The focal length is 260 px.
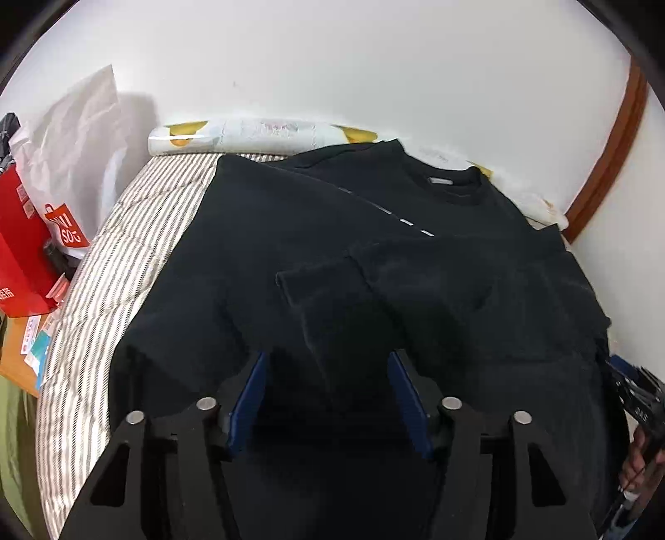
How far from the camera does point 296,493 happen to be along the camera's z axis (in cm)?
10.0

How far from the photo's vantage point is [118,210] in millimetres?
204

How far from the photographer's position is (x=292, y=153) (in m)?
0.306

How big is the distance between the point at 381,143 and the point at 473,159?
21.9 centimetres

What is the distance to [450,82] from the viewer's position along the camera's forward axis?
0.903ft

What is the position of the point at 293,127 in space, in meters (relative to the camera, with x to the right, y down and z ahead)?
(-0.046, -0.215, 0.296)

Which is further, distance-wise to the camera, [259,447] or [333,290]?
[333,290]

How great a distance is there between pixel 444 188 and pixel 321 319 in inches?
11.19

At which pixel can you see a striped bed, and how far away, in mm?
[137,233], 192 mm

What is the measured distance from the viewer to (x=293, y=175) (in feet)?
0.743

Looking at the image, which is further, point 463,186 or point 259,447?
point 463,186

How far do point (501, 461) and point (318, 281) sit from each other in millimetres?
142

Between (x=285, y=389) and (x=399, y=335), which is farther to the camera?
(x=399, y=335)

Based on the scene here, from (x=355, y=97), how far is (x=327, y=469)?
1.386 feet

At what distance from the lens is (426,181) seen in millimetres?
309

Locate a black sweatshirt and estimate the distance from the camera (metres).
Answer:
(291, 233), 0.190 metres

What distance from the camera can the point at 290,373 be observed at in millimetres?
133

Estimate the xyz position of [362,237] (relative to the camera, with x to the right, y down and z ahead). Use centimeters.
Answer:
(2.8, -4.0, 20.6)

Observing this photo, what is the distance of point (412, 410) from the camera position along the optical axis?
8.1 centimetres

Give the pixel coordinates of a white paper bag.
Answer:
(79, 121)
